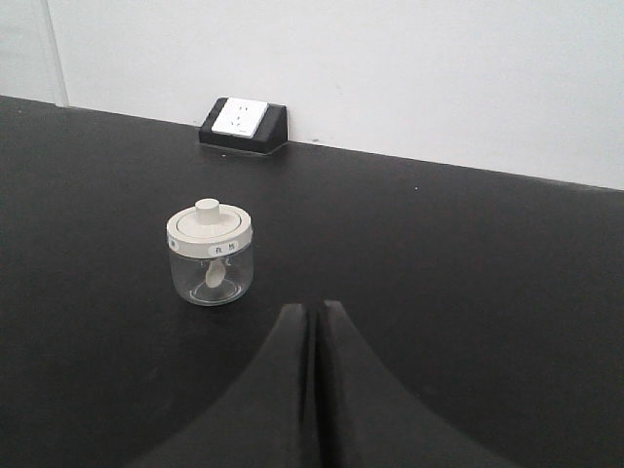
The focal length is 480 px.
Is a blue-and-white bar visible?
no
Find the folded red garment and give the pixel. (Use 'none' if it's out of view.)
none
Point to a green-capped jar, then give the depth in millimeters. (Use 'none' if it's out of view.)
none
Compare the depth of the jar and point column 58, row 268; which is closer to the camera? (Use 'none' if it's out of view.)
the jar
